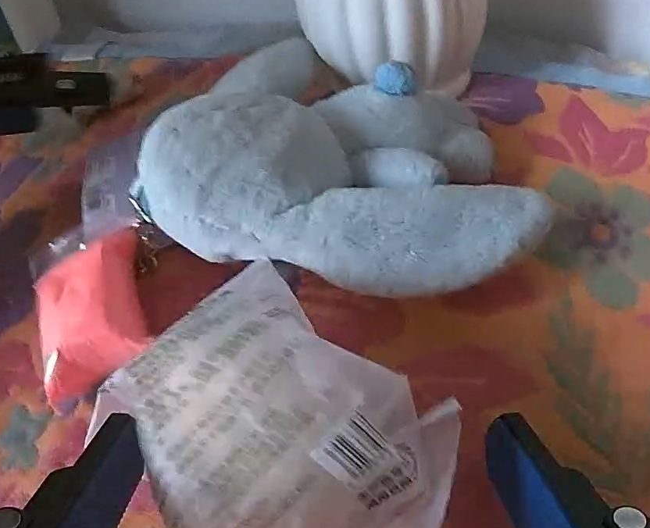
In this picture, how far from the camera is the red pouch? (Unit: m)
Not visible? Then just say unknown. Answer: About 0.141m
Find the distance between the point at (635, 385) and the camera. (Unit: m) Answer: About 0.119m
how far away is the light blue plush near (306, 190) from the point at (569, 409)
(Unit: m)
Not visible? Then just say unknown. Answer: About 0.098m
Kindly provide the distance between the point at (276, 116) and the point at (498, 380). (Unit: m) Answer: About 0.104m
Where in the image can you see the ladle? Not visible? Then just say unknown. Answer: unknown
